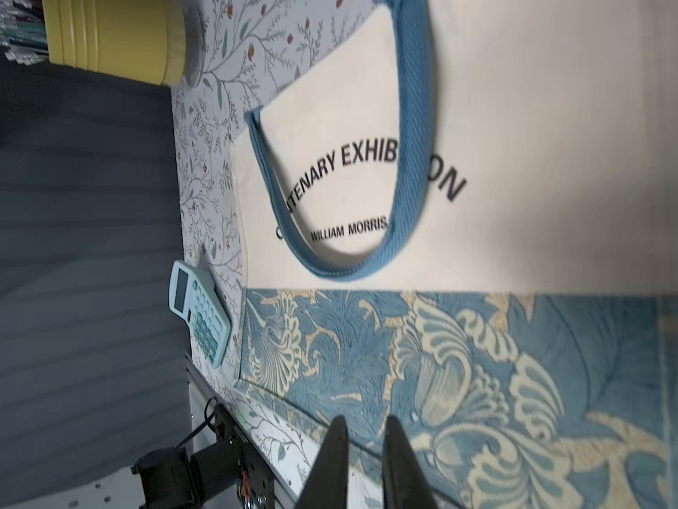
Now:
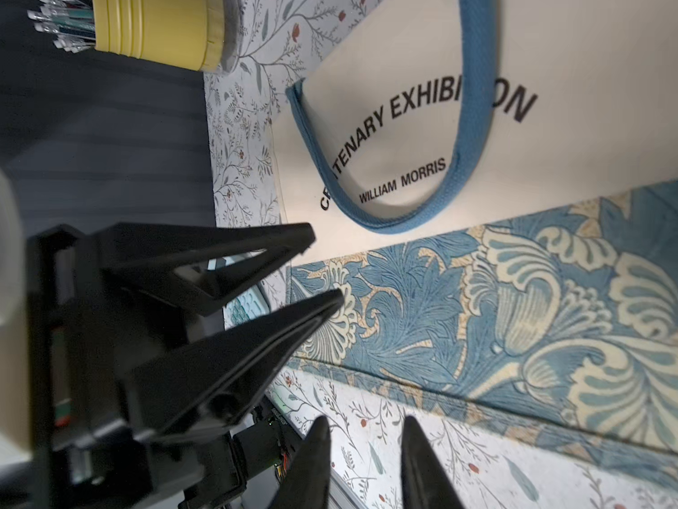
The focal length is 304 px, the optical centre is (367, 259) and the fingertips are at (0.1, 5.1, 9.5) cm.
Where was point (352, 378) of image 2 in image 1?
[291, 415]
